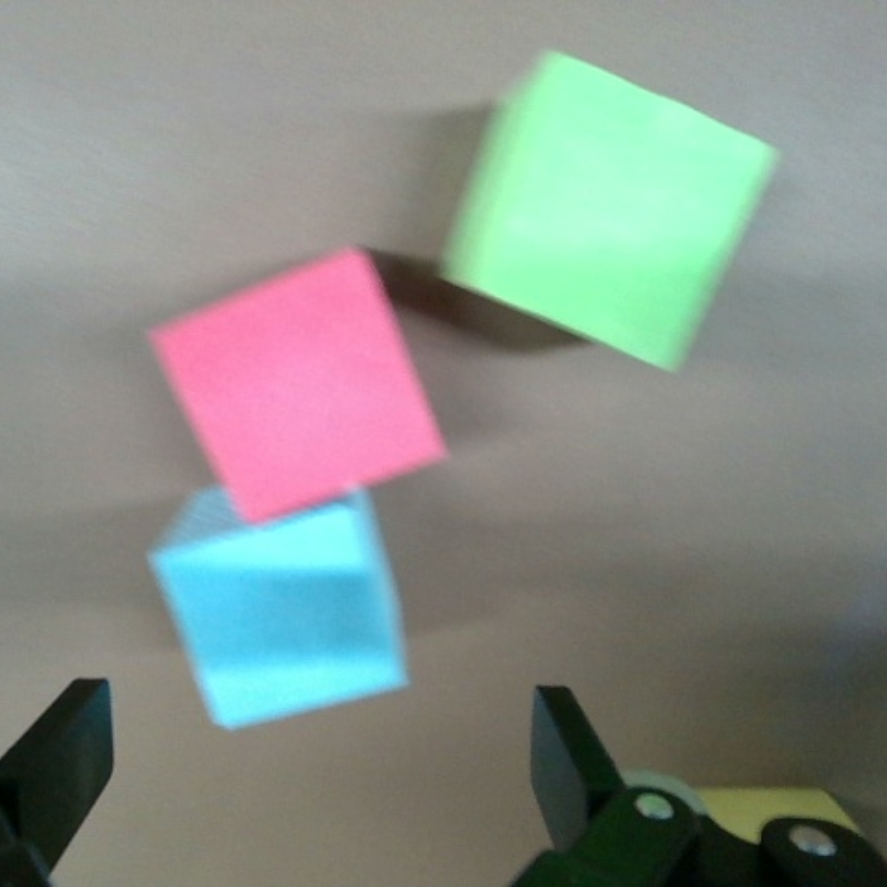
Counting pixel columns from the left edge, does the green block seen at 607,206 come after the middle column?
A) yes
B) no
A
If someone behind the camera can't find the coral-red block seen at 298,379, should I say check to the right or left of the green block seen at 607,206?
A) right
B) left
B
If someone blew on the coral-red block seen at 298,379 from the side facing away from the middle of the photo, which way would it drift in the image, left or right?
A) left
B) right
B
